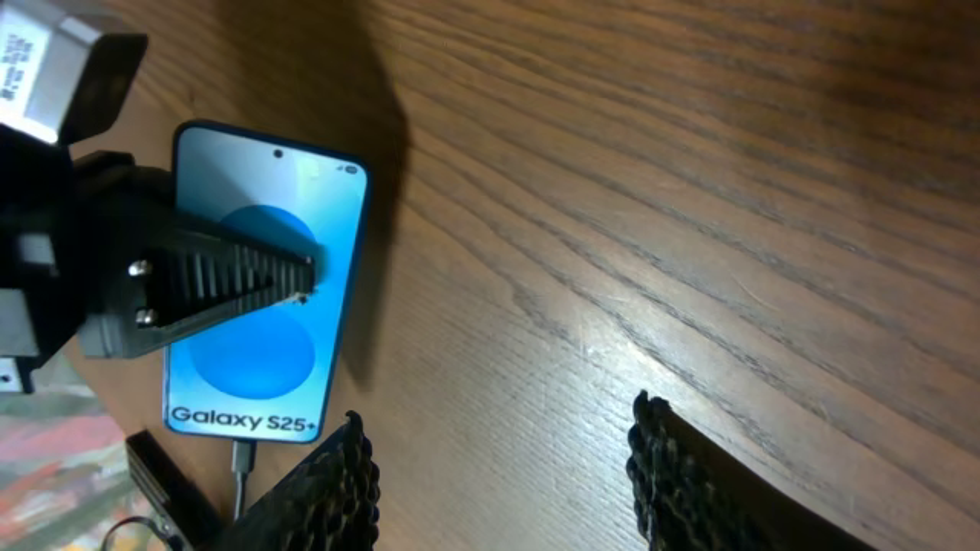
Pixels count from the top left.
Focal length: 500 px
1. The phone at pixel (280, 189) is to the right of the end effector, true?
no
